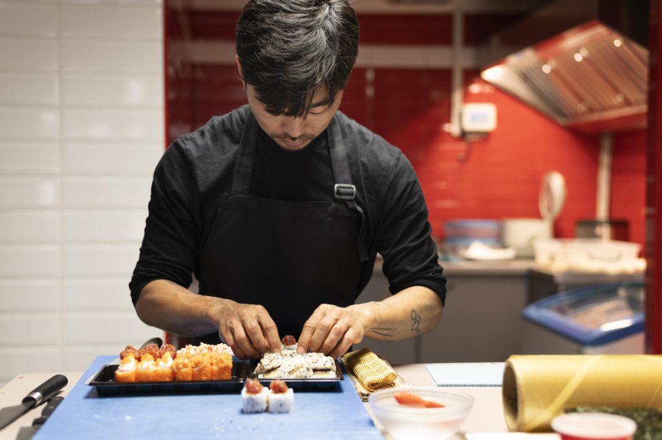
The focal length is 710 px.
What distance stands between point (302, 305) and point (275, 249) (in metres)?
0.17

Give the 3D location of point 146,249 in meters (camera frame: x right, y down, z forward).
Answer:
(-0.49, 0.08, 1.89)

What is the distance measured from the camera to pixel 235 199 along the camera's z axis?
6.21 feet

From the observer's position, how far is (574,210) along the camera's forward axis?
518 cm

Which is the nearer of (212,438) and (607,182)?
(212,438)

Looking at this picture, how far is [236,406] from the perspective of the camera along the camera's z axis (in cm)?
129

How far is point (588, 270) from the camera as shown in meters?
3.97

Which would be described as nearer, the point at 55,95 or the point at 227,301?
the point at 227,301

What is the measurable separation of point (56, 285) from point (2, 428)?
5.05 feet

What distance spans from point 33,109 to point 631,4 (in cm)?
281

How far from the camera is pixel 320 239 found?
75.4 inches

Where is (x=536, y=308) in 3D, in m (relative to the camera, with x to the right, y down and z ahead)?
(1.09, 0.47, 3.78)

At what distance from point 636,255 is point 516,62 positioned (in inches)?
58.4

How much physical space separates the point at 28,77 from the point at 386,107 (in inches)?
113

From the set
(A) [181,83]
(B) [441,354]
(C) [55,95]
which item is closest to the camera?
(C) [55,95]

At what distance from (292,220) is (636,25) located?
99.3 inches

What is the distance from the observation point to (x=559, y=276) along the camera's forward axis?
12.9ft

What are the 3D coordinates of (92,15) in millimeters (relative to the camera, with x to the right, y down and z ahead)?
(-911, -781, 2732)

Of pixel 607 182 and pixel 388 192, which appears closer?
pixel 388 192

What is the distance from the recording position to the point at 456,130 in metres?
5.10

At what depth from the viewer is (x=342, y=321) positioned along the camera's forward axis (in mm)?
1565

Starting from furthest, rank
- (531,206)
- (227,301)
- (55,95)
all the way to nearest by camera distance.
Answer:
(531,206) → (55,95) → (227,301)

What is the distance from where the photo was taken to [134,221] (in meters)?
2.79
